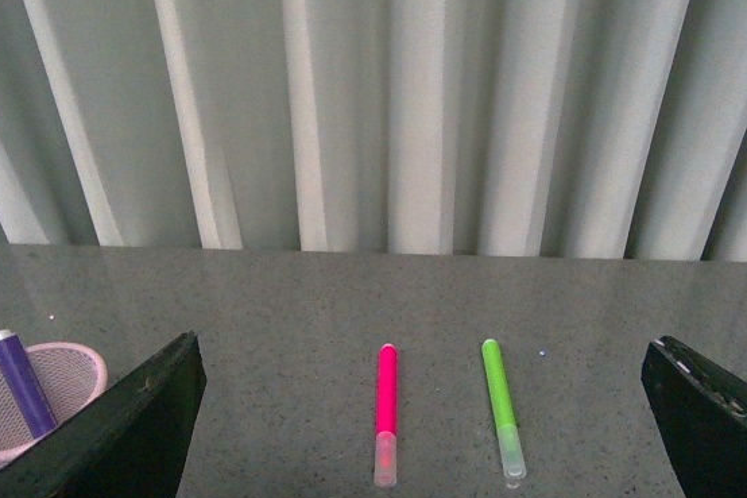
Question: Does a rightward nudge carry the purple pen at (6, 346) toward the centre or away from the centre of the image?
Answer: Toward the centre.

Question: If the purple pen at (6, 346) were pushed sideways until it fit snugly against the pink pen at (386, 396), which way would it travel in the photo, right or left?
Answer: Right.

